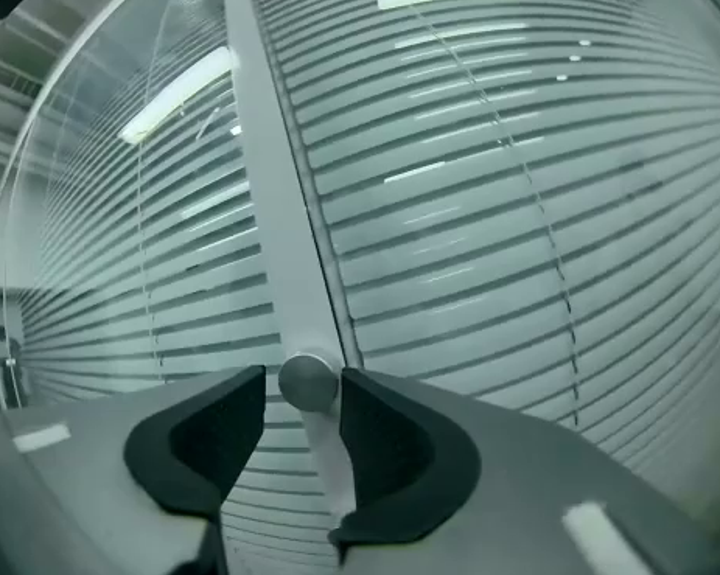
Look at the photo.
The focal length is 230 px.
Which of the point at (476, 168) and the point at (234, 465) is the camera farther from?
the point at (476, 168)
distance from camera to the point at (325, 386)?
approx. 0.106 m
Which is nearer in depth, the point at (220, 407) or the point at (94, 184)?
the point at (220, 407)
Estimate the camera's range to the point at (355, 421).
approx. 0.091 m
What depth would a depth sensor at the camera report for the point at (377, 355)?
approx. 0.145 m
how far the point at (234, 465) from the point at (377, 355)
approx. 0.096 m
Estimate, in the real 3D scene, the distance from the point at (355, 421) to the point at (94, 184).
approx. 0.439 m
